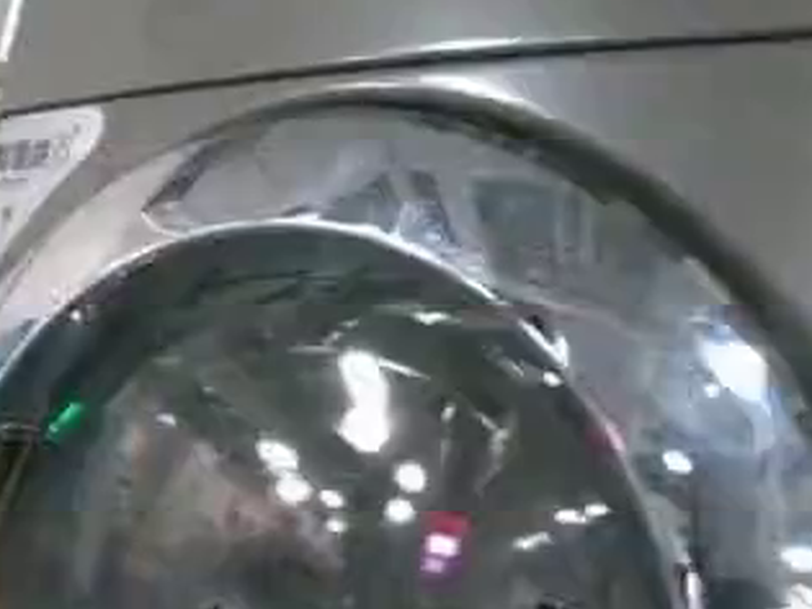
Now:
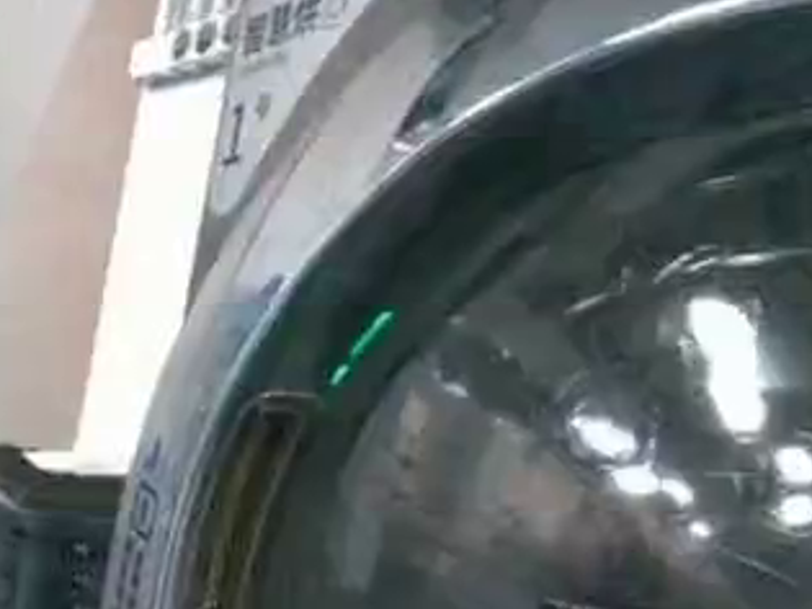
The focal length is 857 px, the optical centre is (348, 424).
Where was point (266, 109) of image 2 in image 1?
[9, 215]
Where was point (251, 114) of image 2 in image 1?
out of view
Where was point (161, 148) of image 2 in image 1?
out of view
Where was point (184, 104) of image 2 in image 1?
out of view
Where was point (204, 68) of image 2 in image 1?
out of view
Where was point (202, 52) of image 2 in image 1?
out of view
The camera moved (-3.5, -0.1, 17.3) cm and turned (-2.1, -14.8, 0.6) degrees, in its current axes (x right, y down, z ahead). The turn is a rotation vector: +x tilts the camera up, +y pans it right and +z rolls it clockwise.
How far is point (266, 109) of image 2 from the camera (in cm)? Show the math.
Match in image 1: (9, 215)
Lens distortion: small
Corrected for the turn = (9, 215) rotated by (2.1, 14.8, -0.6) degrees = (242, 198)
Parallax in y = 198 - 109 = 89 px
Pixels from centre = 198 - 424 = -226 px
Depth = (focal length * move down - pixels from centre * move ahead) / parallax = (857 * (-0.1) - (-226) * 17.3) / 89 = (-85.7 - (-3909.8)) / 89 = 3824.1 / 89 = 43.0 cm
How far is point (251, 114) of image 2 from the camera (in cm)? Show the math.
Match in image 1: out of view, so can't triangulate
Depth by eye: about 43.1 cm
